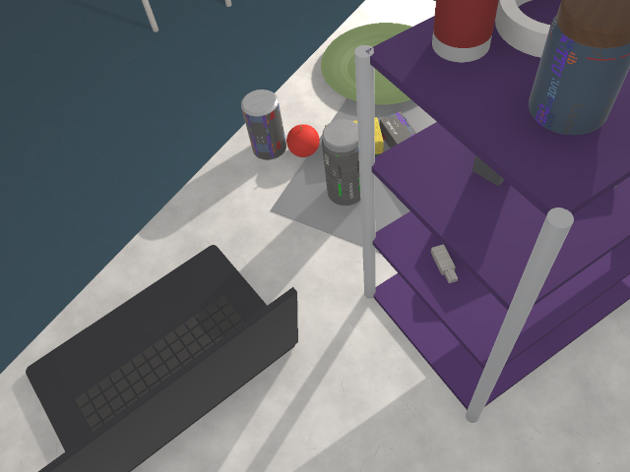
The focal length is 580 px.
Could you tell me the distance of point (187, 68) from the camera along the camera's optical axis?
261.3 cm

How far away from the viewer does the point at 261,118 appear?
1.000 m

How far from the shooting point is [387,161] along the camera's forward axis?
0.653 metres

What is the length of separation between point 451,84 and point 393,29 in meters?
0.826

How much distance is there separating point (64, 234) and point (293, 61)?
1218 millimetres

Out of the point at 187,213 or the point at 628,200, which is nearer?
the point at 628,200

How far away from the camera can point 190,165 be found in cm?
227.5

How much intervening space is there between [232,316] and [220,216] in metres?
0.209

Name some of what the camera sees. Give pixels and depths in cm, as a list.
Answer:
- jar [582,66]: 39.4 cm
- plug [444,263]: 73.4 cm
- can [264,124]: 101.2 cm

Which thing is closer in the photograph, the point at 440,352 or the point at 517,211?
the point at 517,211

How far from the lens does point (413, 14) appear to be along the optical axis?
1.303 m

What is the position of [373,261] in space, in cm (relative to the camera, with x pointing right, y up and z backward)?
(8.3, -3.6, -82.1)

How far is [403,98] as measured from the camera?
113.0 cm

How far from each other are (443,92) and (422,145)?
0.568ft

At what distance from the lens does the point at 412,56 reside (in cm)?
52.1

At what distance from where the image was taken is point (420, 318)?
87.3cm

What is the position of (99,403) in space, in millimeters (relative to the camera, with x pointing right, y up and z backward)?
(-313, -244, -839)

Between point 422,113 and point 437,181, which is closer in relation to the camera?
point 437,181
